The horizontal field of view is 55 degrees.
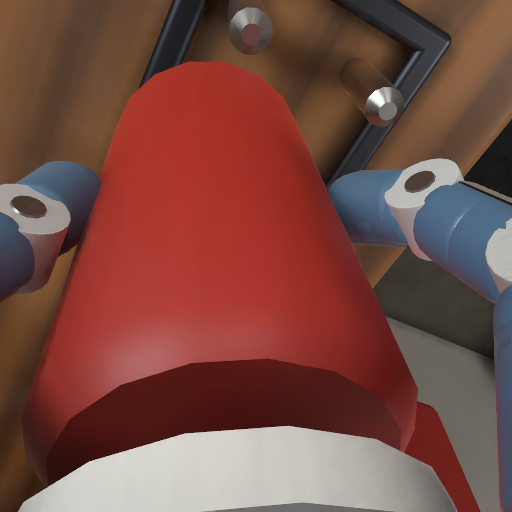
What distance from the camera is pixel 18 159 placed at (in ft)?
0.819

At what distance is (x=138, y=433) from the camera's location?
0.069 meters

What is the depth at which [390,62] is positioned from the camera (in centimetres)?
23.3

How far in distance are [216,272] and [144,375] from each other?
17mm

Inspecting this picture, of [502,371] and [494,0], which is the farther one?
[494,0]

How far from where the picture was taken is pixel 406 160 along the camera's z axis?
0.262 m

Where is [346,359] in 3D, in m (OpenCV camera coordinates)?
(0.012, 0.014, 0.067)

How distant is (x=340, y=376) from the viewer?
0.216ft

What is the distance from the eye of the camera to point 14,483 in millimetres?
409

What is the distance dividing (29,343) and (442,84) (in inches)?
11.47

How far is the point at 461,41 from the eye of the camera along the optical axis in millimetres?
229

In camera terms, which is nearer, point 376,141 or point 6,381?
point 376,141

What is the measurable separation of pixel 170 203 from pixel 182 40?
0.156 metres

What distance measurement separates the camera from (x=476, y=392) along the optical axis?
1.349 m

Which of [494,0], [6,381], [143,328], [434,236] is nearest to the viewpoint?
[143,328]

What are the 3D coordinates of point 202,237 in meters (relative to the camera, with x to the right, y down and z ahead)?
(-0.008, -0.003, 0.075)

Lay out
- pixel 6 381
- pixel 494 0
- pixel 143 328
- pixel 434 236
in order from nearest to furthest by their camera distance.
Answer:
pixel 143 328, pixel 434 236, pixel 494 0, pixel 6 381

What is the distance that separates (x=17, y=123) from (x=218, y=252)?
8.30 inches

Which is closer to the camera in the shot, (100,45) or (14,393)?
(100,45)

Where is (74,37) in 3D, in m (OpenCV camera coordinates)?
(-0.081, -0.098, 0.219)

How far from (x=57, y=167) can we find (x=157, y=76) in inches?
2.24

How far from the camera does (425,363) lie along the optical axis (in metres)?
1.335

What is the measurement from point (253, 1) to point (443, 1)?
0.307ft
